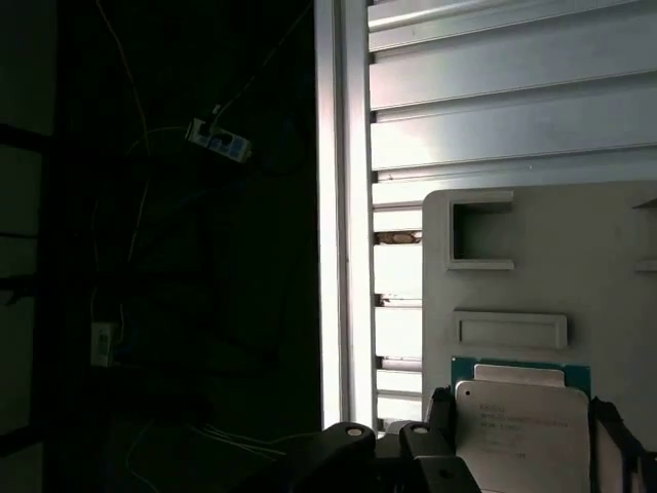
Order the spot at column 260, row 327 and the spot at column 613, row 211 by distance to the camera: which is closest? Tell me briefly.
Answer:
The closer one is the spot at column 613, row 211.
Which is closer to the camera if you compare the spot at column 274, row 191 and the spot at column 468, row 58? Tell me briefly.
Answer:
Looks like the spot at column 468, row 58.
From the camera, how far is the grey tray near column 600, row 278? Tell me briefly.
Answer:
Somewhere near 20.8 centimeters.
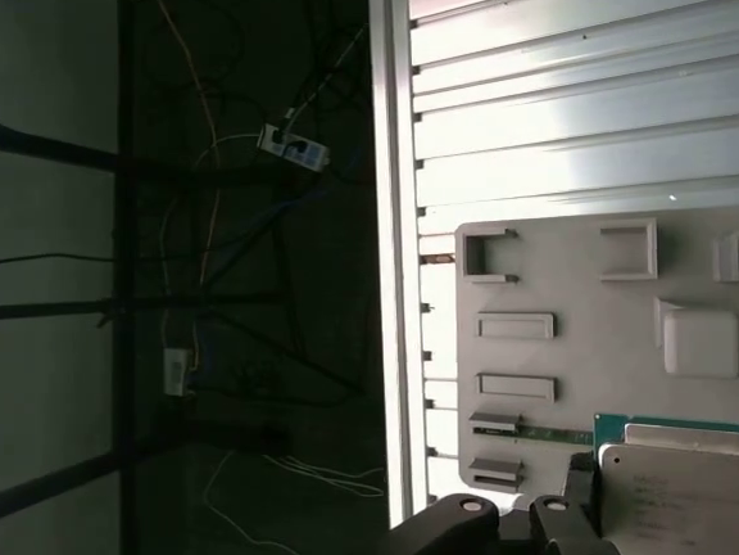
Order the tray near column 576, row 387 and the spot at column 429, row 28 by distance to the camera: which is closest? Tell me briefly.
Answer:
The closer one is the tray near column 576, row 387.
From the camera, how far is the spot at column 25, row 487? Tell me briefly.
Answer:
Somewhere near 128.1 centimeters.
